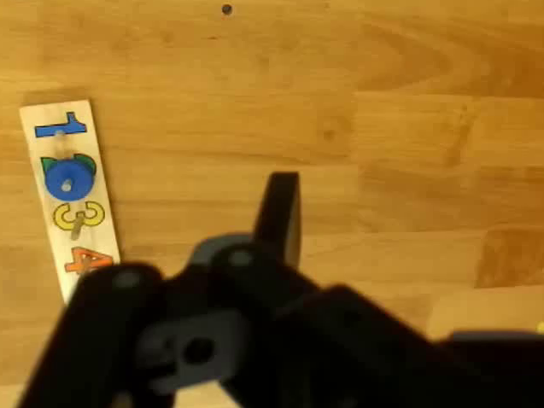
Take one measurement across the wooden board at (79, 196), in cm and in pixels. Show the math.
Physical size ≈ 5.6 cm
Endpoints: (41, 205), (107, 190)
Size in the image = sqrt((107 - 41)^2 + (205 - 190)^2) = 68 px
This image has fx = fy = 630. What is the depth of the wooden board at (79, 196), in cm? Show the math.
Distance = focal length * physical size / size in the image = 630 * 5.6 / 68 = 51.9 cm
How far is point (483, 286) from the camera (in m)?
0.710
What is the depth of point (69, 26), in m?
0.508
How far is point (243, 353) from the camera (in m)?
0.114
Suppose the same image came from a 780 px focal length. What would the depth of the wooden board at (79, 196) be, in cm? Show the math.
Distance = focal length * physical size / size in the image = 780 * 5.6 / 68 = 64.2 cm
